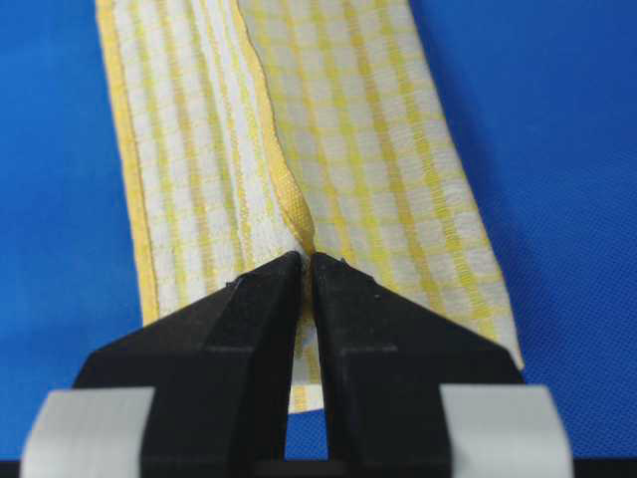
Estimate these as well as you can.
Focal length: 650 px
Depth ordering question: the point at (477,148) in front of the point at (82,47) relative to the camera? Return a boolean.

true

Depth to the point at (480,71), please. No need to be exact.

26 cm

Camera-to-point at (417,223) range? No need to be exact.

23 cm

